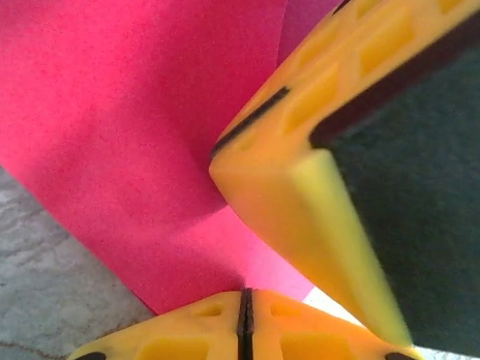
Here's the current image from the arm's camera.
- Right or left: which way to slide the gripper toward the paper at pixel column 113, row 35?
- left
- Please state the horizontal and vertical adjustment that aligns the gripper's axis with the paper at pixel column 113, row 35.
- left: 2.4 cm and up: 6.0 cm
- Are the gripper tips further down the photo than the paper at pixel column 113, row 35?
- yes
